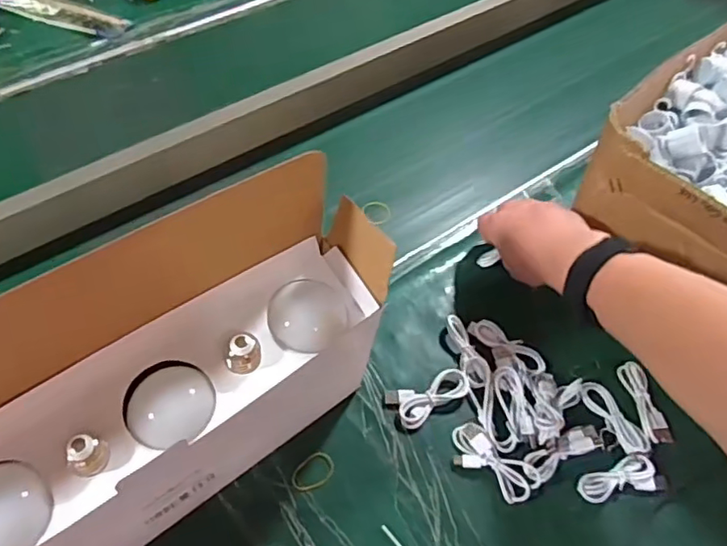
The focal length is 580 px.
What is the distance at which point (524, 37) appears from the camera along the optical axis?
0.905m

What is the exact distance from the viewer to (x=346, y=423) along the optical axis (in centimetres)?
51.4

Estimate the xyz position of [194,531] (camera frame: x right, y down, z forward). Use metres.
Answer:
(-0.134, 0.205, 0.449)

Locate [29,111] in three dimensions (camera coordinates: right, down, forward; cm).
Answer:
(-44.6, -21.5, 73.9)

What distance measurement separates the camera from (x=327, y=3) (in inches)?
37.97

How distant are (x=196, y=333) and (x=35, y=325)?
0.530 ft

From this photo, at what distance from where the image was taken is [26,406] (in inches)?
13.96

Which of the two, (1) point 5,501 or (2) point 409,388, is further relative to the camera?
(2) point 409,388

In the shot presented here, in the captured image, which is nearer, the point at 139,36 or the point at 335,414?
the point at 335,414

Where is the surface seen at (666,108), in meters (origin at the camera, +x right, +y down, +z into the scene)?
(0.323, -0.176, 0.645)

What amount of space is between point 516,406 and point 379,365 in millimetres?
127

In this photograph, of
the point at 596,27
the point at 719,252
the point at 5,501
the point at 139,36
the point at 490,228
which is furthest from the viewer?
the point at 596,27

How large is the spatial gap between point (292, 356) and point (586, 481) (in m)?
0.279

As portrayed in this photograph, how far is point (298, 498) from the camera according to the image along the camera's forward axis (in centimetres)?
47.2

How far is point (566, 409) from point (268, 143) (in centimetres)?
44.8

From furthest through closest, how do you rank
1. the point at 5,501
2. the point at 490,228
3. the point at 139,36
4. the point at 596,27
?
the point at 596,27 > the point at 139,36 > the point at 490,228 > the point at 5,501

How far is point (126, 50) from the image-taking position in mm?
797

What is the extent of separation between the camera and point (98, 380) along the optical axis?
1.227 ft

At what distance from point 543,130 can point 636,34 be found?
301 mm

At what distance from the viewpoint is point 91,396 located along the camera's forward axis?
36.9 cm

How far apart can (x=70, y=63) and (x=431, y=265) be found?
576mm

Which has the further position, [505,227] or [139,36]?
[139,36]

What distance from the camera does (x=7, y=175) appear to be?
0.747m
